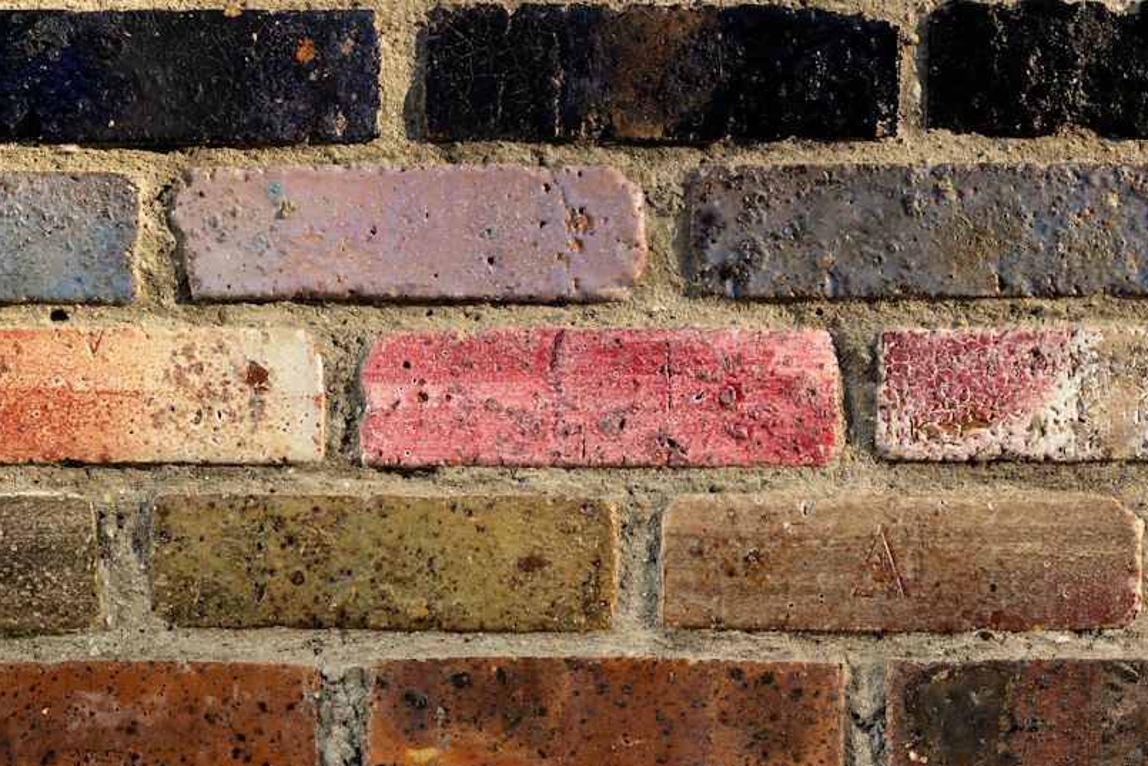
What's the distance from my viewpoint to the pink brick near 602,400?
1) 85.5 centimetres 2) 141.8 centimetres
1

Along whichever side is longest, how long is the pink brick near 602,400?
1) 14.4 centimetres 2) 20.9 centimetres 3) 10.0 centimetres
2

